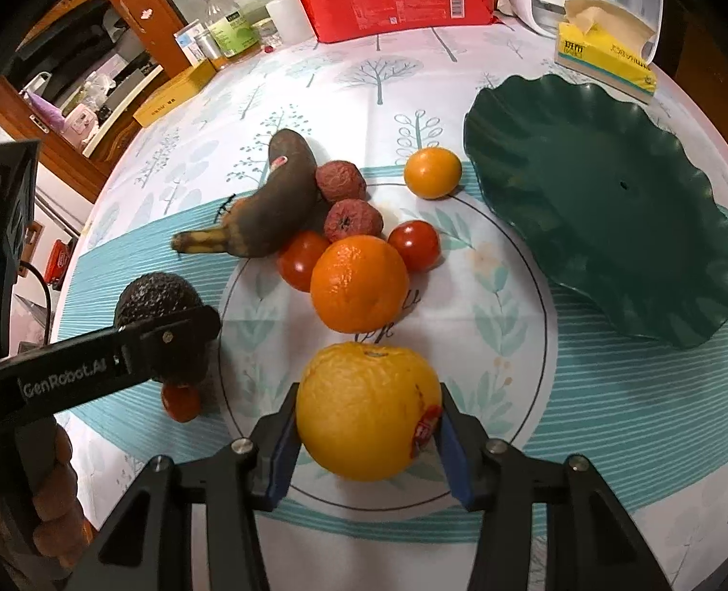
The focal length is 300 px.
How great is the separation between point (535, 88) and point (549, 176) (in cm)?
9.9

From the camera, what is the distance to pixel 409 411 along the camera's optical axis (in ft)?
0.270

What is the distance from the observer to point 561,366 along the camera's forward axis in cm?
12.1

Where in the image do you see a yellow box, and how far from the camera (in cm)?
(173, 100), 39.2 cm

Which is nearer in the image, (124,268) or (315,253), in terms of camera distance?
(315,253)

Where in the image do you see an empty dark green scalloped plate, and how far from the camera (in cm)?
[602,198], 13.9 cm

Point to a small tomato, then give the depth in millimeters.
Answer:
(180, 401), 135 millimeters

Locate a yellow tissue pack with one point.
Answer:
(607,60)

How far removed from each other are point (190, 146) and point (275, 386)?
330mm

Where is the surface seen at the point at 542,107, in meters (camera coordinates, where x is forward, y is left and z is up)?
(0.171, -0.144, 0.157)

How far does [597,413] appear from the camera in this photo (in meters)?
0.106

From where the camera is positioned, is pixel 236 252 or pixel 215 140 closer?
pixel 236 252

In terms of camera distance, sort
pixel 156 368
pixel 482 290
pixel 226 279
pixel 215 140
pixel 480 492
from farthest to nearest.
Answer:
pixel 215 140, pixel 226 279, pixel 482 290, pixel 156 368, pixel 480 492

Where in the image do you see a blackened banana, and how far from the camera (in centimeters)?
(270,204), 13.7 centimeters

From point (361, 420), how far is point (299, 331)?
90 millimetres

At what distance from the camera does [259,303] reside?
17.5 centimetres

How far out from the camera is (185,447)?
0.497 ft

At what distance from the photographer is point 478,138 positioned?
6.03 inches

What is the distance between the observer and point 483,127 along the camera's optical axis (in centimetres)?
15.8

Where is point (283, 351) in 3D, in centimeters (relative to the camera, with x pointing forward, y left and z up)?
(15.9, 4.6, -3.1)

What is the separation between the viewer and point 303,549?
114 millimetres

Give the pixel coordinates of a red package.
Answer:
[395,4]

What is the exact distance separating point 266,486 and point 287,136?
0.696 ft
